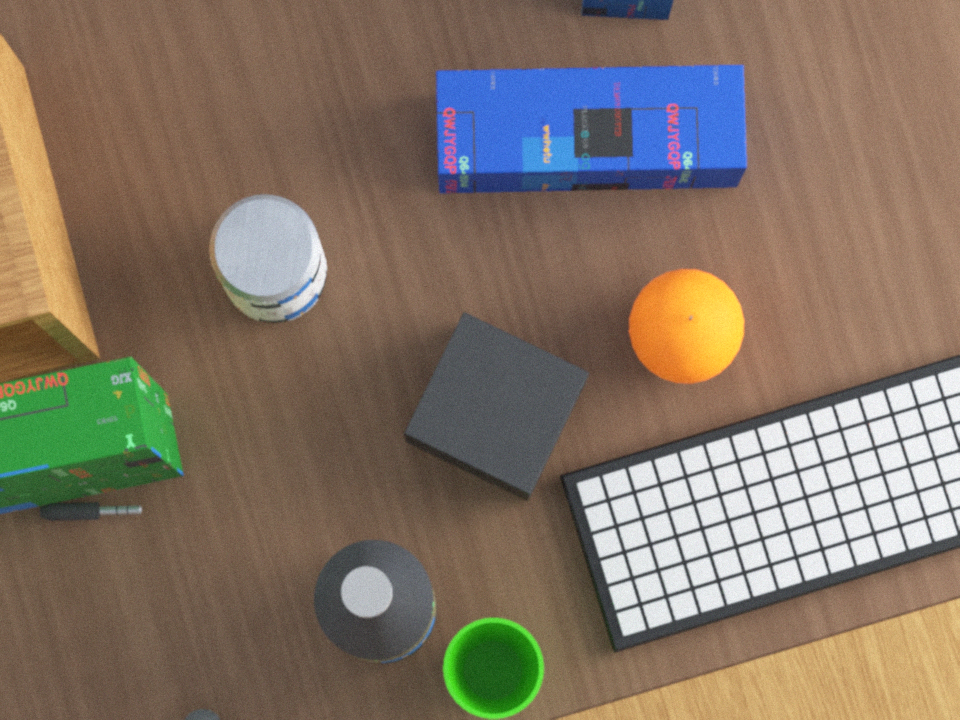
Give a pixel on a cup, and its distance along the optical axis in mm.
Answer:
[493, 668], 1993 mm

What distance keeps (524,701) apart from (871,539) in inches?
11.22

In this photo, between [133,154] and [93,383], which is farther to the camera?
[133,154]

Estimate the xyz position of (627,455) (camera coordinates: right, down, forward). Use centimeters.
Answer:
(10.4, 6.7, 200.3)

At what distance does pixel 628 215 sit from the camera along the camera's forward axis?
2037 millimetres

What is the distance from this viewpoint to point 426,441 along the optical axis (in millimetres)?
1952

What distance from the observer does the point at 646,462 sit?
200.1cm

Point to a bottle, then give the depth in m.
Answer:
[375,601], 1.703 m

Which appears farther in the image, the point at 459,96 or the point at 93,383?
the point at 459,96

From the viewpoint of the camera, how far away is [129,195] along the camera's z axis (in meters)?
2.038

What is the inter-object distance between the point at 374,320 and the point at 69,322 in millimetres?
243

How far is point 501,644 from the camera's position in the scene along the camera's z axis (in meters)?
1.995

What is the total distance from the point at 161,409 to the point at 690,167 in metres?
0.399

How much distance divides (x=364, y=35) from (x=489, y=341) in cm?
25.6

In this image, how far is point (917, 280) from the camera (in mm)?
2031

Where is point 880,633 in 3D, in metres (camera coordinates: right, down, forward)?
(0.370, 0.253, 2.630)

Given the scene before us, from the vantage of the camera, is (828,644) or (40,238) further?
(828,644)

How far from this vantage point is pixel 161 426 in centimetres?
191.8

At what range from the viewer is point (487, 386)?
1957 millimetres
